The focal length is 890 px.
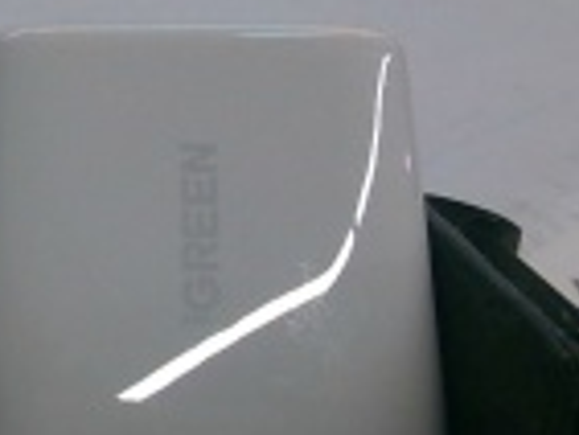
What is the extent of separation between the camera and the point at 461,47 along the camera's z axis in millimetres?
411

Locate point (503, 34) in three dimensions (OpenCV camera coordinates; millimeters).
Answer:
(91, -81, 427)

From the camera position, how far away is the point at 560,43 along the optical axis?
0.431 metres

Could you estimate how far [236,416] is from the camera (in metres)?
0.085

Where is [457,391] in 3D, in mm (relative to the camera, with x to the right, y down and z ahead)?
(16, 17, 90)

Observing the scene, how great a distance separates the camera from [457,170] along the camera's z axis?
340 millimetres

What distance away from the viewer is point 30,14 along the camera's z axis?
14.57 inches

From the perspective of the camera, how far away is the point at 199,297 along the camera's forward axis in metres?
0.088

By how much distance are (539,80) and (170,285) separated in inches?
13.36

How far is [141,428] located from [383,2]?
37.5cm

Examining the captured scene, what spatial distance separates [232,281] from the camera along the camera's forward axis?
8.9 cm

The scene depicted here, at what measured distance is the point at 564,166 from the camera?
1.161 ft

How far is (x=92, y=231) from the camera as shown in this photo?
0.088 meters

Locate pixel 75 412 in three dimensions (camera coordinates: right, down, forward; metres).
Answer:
(-0.020, 0.019, 0.082)
